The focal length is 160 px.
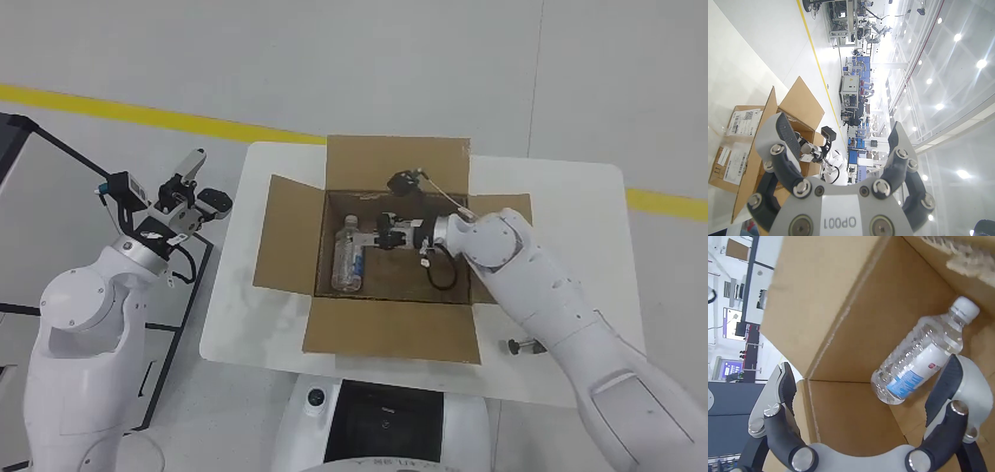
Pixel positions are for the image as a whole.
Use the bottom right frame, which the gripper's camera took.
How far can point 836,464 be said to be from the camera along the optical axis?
0.063 m

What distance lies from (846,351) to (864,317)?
6.0cm

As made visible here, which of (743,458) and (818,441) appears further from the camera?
(818,441)

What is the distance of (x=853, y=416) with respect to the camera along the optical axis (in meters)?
0.239

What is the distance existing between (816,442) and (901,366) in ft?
0.471

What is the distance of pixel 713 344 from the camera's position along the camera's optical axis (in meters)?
5.673

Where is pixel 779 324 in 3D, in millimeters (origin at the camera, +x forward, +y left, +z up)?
(258, 115, 45)

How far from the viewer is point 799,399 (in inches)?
9.00

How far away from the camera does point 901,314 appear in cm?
21.7

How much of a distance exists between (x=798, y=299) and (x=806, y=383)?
123mm

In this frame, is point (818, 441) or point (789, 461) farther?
point (818, 441)

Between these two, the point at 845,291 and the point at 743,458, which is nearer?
the point at 743,458

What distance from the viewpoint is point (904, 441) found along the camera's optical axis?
0.252 meters

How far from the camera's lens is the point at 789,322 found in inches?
9.64

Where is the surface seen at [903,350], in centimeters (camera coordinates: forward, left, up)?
(22.6, -7.6, 0.2)

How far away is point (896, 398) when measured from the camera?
23.9 centimetres
